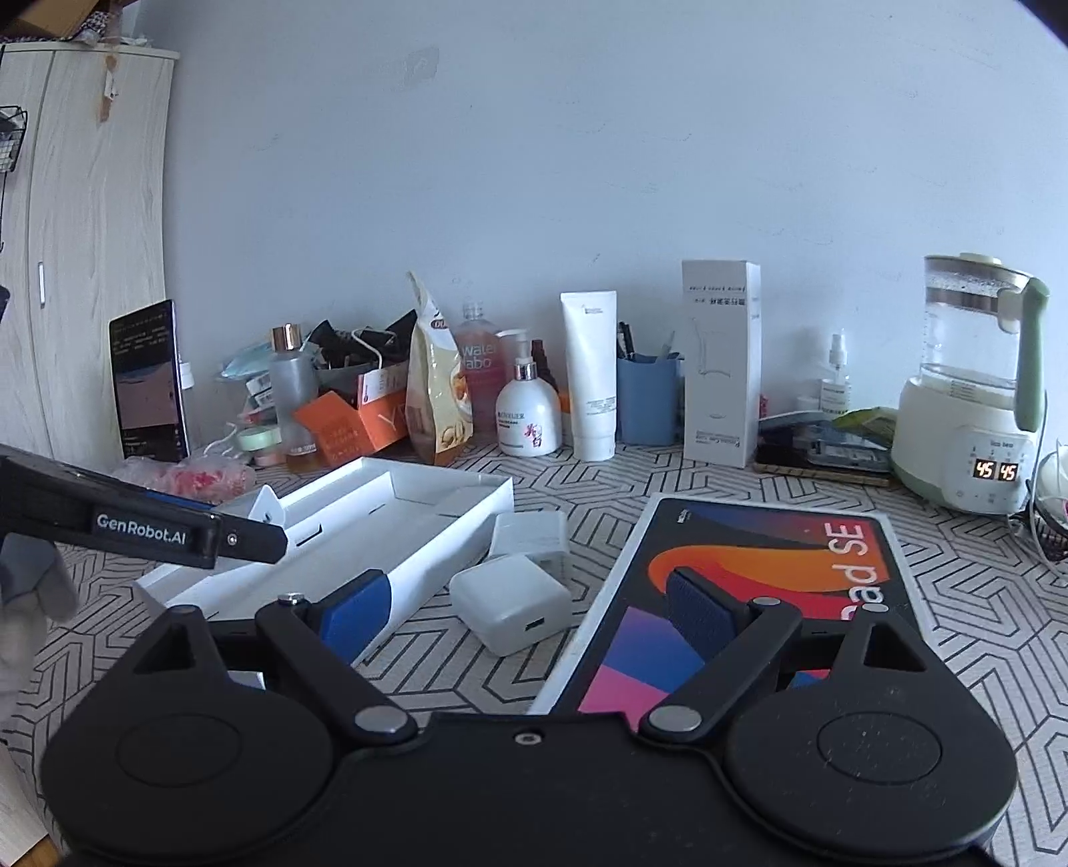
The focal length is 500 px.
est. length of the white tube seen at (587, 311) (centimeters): 18
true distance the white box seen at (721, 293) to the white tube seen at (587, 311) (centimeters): 14
